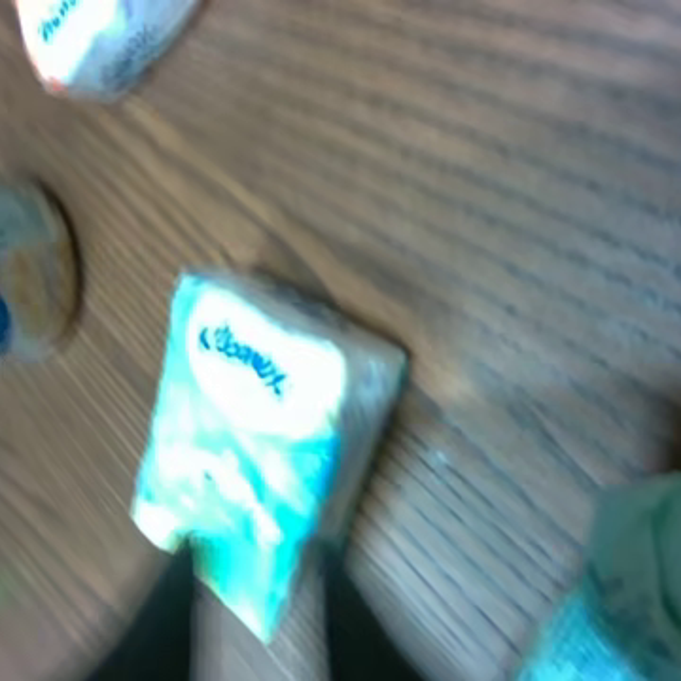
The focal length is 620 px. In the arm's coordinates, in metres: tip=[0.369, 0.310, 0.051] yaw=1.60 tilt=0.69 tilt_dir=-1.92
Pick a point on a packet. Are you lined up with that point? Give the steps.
Packet: pixel (93, 38)
Spot straight below the gripper: (430, 452)
Gap right in the image ≈ -0.086 m
Gap up in the image ≈ 0.097 m
Image right, in the arm's axes = (cos(yaw), sin(yaw)) = (cos(1.60), sin(1.60)) = (-0.029, 1.000)
Image up, in the arm's axes = (-sin(yaw), cos(yaw)) = (-1.000, -0.029)
Move = gap right × image right + gap up × image up = -0.086 × (-0.029, 1.000) + 0.097 × (-1.000, -0.029) = (-0.095, -0.089) m
Target = tip + move = (0.369, 0.310) + (-0.095, -0.089) = (0.274, 0.221) m
Distance to move = √((-0.095)² + (-0.089)²) = 0.130 m
Lined up (within 0.02 m)? 0.130 ≥ 0.02, so no
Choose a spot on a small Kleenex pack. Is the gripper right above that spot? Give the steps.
Small Kleenex pack: pixel (282, 379)
Spot straight below the gripper: (430, 452)
Gap right in the image ≈ -0.022 m
Gap up in the image ≈ 0.019 m
Image right, in the arm's axes = (cos(yaw), sin(yaw)) = (cos(1.60), sin(1.60)) = (-0.029, 1.000)
Image up, in the arm's axes = (-sin(yaw), cos(yaw)) = (-1.000, -0.029)
Move = gap right × image right + gap up × image up = -0.022 × (-0.029, 1.000) + 0.019 × (-1.000, -0.029) = (-0.018, -0.023) m
Target = tip + move = (0.369, 0.310) + (-0.018, -0.023) = (0.351, 0.287) m
Distance to move = √((-0.018)² + (-0.023)²) = 0.029 m
Lined up (within 0.02 m)? 0.029 ≥ 0.02, so no
